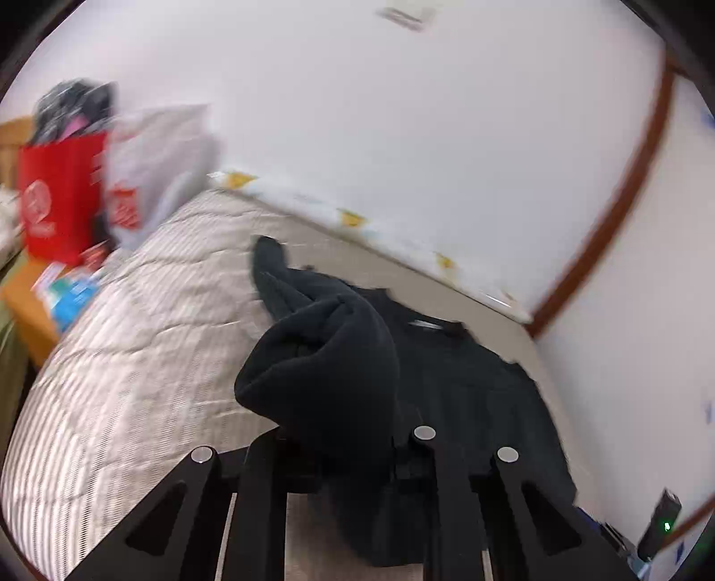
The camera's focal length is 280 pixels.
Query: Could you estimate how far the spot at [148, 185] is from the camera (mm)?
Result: 364
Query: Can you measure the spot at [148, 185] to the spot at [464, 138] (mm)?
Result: 636
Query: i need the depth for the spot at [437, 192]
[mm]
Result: 550
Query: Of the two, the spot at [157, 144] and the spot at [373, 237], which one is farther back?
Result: spot at [373, 237]
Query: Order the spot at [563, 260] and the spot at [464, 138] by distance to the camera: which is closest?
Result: spot at [464, 138]
